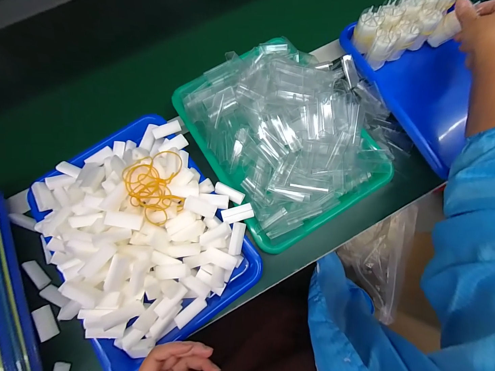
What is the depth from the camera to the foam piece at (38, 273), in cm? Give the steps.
Edge pixels: (27, 261), (46, 286)
Physical size across the line of sight ≈ 4.9 cm
Size in the image = sqrt((46 - 27)^2 + (286 - 261)^2) = 31 px
Focal length ≈ 230 px
Distance = focal length * physical size / size in the image = 230 * 4.9 / 31 = 36.4 cm
